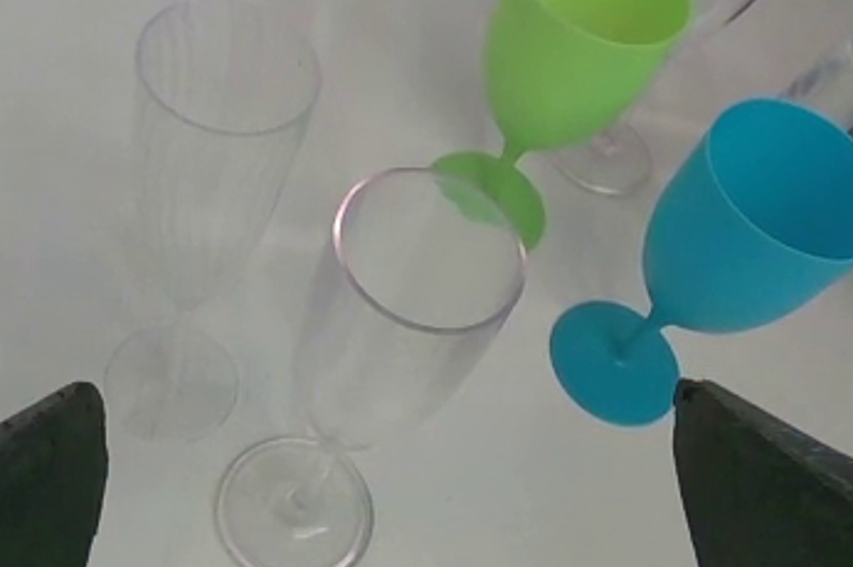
To stop the blue plastic goblet at (775, 205) from being pushed sideways into the green plastic goblet at (595, 3), which side of the blue plastic goblet at (775, 205) should a stopper go on, right or left, as the camera sees it?
1. left
2. right
1
If something were placed exactly halfway between the green plastic goblet at (595, 3) and the blue plastic goblet at (775, 205), would it appear to the right of the green plastic goblet at (595, 3)?
1. yes
2. no
1
